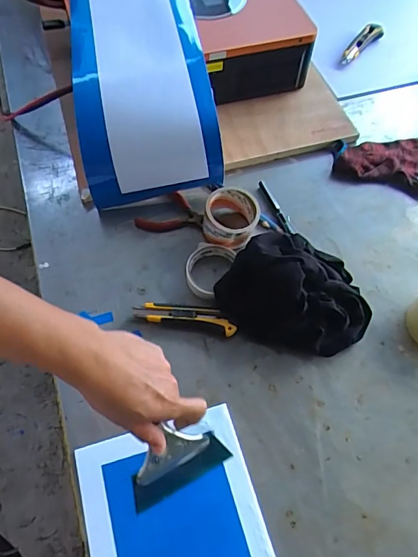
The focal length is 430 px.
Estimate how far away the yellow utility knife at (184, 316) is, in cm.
62.8
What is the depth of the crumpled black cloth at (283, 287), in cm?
61.8
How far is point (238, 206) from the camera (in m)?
0.661
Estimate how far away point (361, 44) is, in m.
0.936
